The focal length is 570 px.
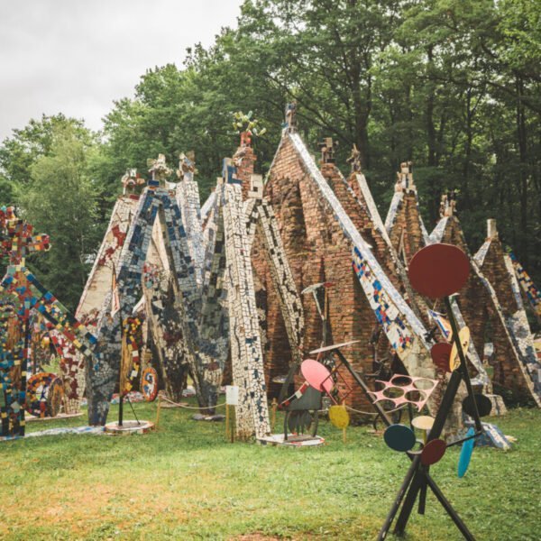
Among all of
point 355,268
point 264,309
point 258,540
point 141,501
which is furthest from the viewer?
point 264,309

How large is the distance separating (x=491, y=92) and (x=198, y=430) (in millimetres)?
17985

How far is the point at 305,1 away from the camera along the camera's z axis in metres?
22.1

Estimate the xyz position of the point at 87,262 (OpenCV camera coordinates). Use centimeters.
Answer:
(-867, -36, 2697)

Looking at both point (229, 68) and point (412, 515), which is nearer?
point (412, 515)

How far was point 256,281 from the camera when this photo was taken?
12672 millimetres

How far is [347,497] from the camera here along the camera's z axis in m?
5.59

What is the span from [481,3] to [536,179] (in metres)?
8.67

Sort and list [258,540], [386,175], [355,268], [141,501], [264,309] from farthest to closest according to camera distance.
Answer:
[386,175] > [264,309] > [355,268] > [141,501] > [258,540]

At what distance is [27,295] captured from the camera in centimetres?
883

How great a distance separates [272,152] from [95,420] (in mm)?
17854

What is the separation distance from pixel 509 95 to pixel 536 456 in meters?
17.0

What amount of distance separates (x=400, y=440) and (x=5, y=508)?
391cm

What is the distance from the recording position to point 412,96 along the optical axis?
21.8m

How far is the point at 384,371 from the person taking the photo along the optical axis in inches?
416

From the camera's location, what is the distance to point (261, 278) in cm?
1274

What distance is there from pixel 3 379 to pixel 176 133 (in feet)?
55.3

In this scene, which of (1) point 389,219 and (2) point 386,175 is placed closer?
(1) point 389,219

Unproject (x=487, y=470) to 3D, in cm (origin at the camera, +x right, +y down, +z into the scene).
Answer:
(252, 232, 659)

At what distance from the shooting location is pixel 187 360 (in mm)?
12445

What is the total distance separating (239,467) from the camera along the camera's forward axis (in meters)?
6.71

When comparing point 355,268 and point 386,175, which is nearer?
point 355,268

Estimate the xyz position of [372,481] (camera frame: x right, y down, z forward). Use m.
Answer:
(1.10, 2.26, 6.08)
